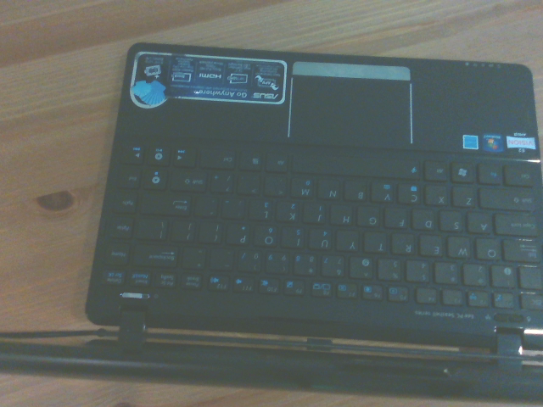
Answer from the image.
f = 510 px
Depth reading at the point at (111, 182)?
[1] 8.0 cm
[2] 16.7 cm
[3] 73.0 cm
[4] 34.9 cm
[4] 34.9 cm
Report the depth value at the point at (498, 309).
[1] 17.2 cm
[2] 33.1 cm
[2] 33.1 cm
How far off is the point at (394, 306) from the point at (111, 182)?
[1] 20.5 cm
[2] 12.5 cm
[1] 20.5 cm
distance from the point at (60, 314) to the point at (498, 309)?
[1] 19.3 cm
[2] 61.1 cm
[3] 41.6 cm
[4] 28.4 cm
[4] 28.4 cm
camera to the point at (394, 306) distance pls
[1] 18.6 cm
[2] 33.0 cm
[2] 33.0 cm
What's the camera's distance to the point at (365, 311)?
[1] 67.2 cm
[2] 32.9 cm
[2] 32.9 cm
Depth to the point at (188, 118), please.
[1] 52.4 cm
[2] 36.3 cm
[2] 36.3 cm
